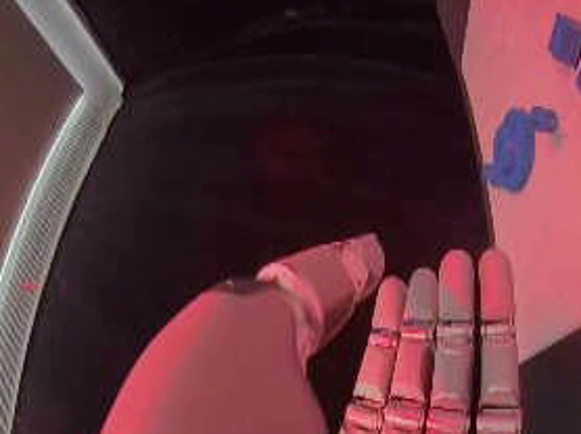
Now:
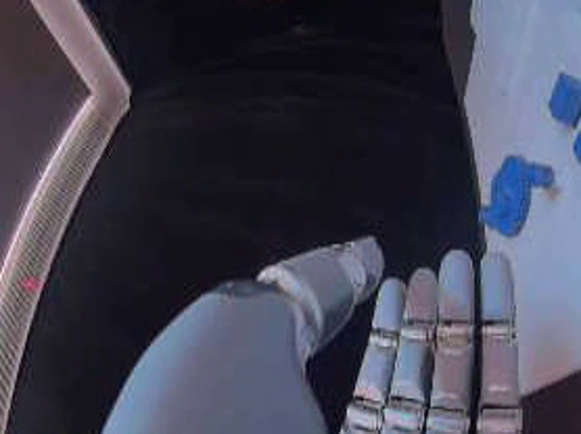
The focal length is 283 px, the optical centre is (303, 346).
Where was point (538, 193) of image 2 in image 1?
[542, 139]
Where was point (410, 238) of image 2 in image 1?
[411, 218]
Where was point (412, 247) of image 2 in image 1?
[413, 225]
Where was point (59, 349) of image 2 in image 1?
[62, 349]
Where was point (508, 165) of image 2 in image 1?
[510, 119]
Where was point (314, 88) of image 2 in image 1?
[308, 70]
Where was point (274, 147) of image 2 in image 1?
[270, 130]
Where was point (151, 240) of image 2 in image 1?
[149, 233]
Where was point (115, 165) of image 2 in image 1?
[111, 162]
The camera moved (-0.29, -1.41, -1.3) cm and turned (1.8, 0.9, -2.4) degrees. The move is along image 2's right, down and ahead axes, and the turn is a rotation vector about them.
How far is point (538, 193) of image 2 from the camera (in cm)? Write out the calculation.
In image 1: (542, 139)
Lens distortion: too large to triangulate
Depth ≈ 16.2 cm
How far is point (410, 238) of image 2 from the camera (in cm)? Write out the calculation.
In image 1: (411, 218)
Lens distortion: too large to triangulate
Depth ≈ 72.8 cm
